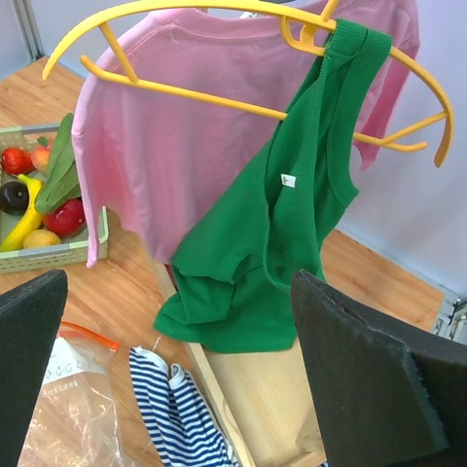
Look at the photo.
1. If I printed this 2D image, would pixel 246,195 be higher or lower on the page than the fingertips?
higher
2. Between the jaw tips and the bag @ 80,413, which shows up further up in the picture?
the jaw tips
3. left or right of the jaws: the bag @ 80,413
left
